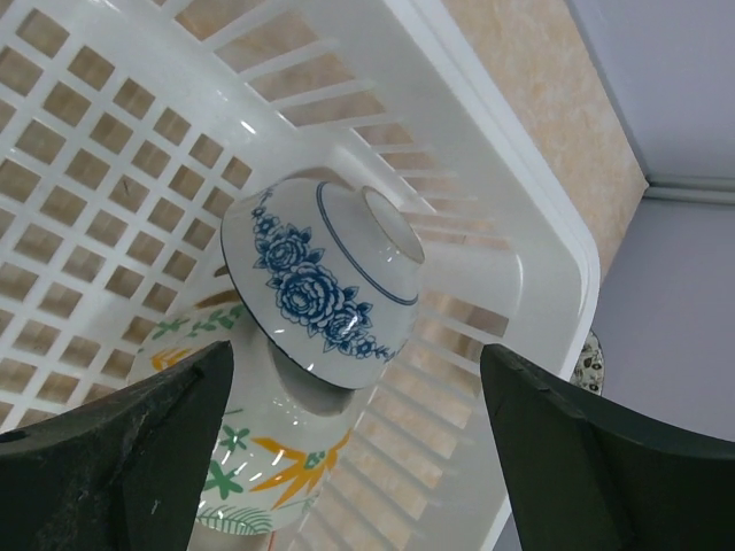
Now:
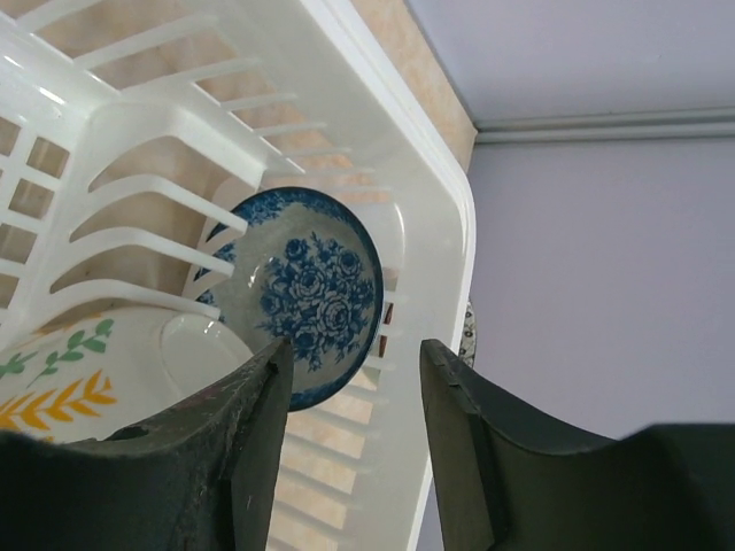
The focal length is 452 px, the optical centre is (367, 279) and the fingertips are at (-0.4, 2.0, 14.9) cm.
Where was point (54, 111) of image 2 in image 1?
[248, 139]
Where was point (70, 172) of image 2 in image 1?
[249, 185]
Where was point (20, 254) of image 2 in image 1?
[202, 241]
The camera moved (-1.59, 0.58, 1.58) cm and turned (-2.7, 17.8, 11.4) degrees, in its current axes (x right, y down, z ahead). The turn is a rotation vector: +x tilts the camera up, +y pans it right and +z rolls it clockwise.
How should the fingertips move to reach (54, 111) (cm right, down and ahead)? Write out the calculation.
In image 1: (248, 139)
Lens distortion: small
Corrected for the turn = (248, 139) rotated by (2.7, -17.8, -11.4) degrees = (41, 137)
Parallax in y = 137 - 111 = 26 px
Pixels from centre = 137 - 279 = -142 px
Depth = (focal length · move down - pixels from centre · move ahead) / parallax = (452 · 0.58 - (-142) · 1.58) / 26 = (262.16 - (-224.36)) / 26 = 486.52 / 26 = 18.7 cm
Right of the camera ≈ -13.2 cm
Down from the camera ≈ -7.0 cm
From the fingertips = (right, down, depth) - fingertips = (-13.2, -7.0, 18.7) - (-0.4, 2.0, 14.9) = (-12.8, -9.0, 3.8) cm
Would the fingertips close on that exact spot? no
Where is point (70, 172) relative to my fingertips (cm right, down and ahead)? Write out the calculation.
In image 1: (249, 185)
Lens distortion: small, but the shift is too small to rely on once the turn is undone
Estimated depth ≈ 19.5 cm
Right of the camera ≈ -13.0 cm
Down from the camera ≈ -4.7 cm
From the fingertips = (right, down, depth) - fingertips = (-13.0, -4.7, 19.5) - (-0.4, 2.0, 14.9) = (-12.6, -6.7, 4.6) cm
Would the fingertips close on that exact spot? no
